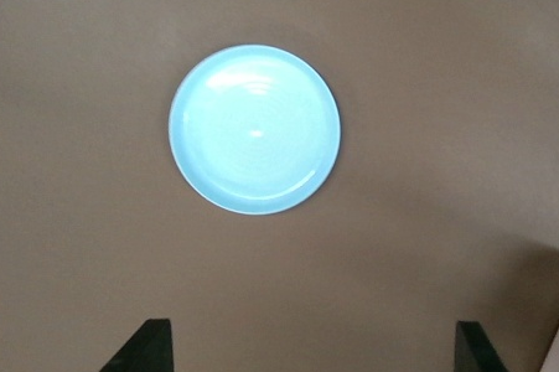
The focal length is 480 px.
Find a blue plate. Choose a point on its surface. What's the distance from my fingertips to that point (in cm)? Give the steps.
Where the fingertips would meet: pixel (313, 348), depth ~ 16.4 cm
Blue plate: pixel (255, 129), depth ~ 53.8 cm
Forward = object depth - fingertip depth = 53.8 - 16.4 = 37.4 cm
Right of the fingertips ~ -8.8 cm
Down from the fingertips ~ -10.4 cm
Total distance = sqrt(forward**2 + right**2 + down**2) = sqrt(37.4**2 + (-8.8)**2 + (-10.4)**2) = 39.8 cm
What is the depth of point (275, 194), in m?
0.545
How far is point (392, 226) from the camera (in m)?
0.567
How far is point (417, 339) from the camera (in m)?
0.584
